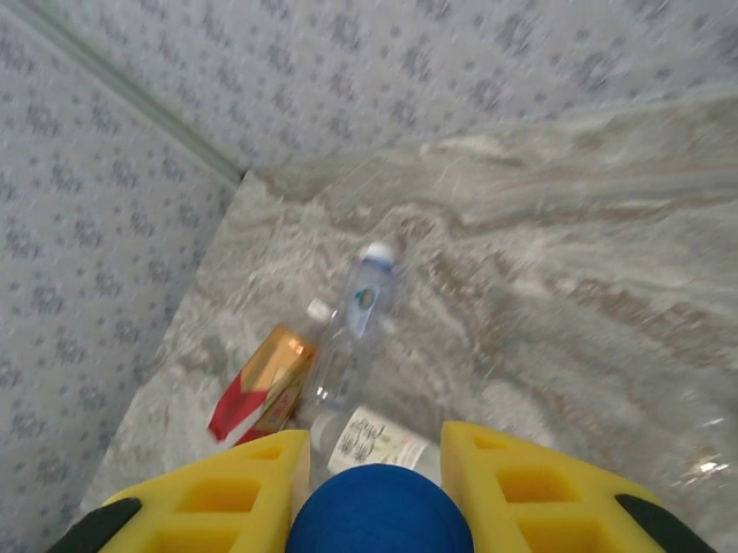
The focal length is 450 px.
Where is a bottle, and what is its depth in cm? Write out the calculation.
Location: (352, 336)
Endpoints: (327, 405), (385, 244)
Size in pixels = sqrt((385 - 327)**2 + (405 - 244)**2) = 171 px
Real size ~ 17.8 cm
Depth = focal length * real size / size in pixels = 450 * 17.8 / 171 = 46.8 cm
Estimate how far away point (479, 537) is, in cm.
6.3
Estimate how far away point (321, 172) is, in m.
0.70
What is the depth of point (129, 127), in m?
0.74
